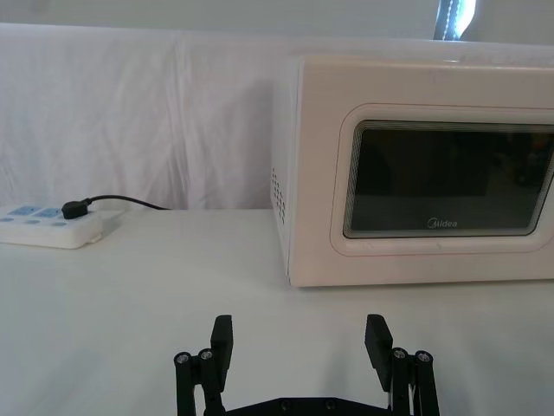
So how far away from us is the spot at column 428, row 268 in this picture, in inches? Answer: 15.6 inches
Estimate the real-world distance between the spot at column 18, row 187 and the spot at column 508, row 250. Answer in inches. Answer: 31.8 inches
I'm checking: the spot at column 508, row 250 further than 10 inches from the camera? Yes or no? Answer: Yes
